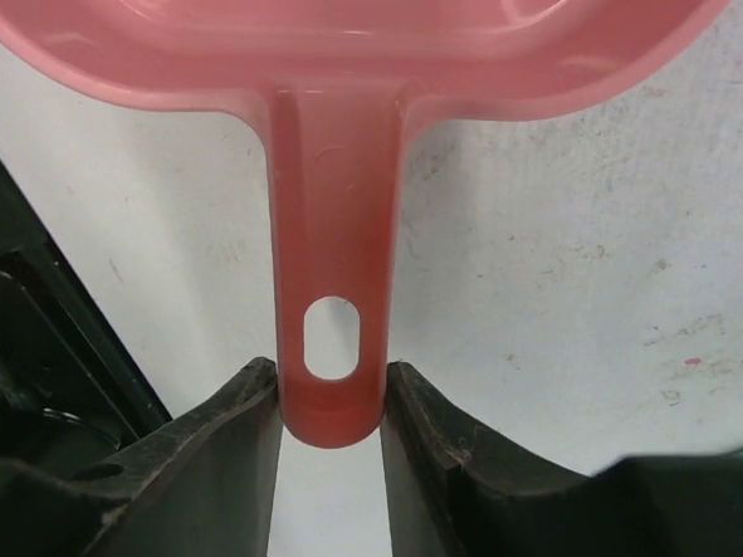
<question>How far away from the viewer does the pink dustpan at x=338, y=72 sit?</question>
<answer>10.8 centimeters</answer>
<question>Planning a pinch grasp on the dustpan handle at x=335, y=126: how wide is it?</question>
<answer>2.6 centimeters</answer>
